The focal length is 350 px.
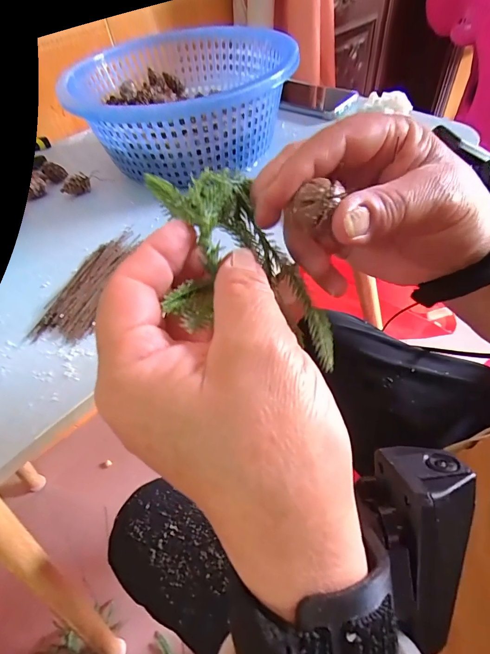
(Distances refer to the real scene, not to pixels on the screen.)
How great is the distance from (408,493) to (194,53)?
606 mm

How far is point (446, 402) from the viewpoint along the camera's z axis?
40.8 centimetres

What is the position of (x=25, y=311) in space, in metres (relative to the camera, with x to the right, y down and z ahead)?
(-0.197, -0.014, 0.319)

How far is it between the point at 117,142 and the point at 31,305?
0.658ft

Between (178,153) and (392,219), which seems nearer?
(392,219)

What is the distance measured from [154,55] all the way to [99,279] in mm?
378

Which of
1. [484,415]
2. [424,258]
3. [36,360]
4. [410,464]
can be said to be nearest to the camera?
[410,464]

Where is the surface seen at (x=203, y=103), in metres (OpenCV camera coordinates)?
(-0.040, -0.212, 0.336)

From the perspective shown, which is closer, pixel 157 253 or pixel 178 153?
pixel 157 253

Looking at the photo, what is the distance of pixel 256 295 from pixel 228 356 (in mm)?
26

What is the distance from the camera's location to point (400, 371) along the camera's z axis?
1.473 ft

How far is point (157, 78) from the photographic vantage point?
50.1 cm

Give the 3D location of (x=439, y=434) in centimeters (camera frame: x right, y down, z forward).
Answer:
(21.1, 11.7, 38.5)

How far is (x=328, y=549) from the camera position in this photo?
9.6cm

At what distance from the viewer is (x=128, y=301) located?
0.12 meters

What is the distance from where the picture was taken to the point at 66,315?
0.999 ft

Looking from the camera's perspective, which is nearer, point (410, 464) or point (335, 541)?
point (335, 541)

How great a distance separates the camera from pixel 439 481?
125 mm

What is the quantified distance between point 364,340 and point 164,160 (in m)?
0.34

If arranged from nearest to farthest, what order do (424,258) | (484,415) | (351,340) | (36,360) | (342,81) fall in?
(424,258)
(36,360)
(484,415)
(351,340)
(342,81)

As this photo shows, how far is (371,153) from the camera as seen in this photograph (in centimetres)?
16.7

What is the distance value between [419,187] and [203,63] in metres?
0.50

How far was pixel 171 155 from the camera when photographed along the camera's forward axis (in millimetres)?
383
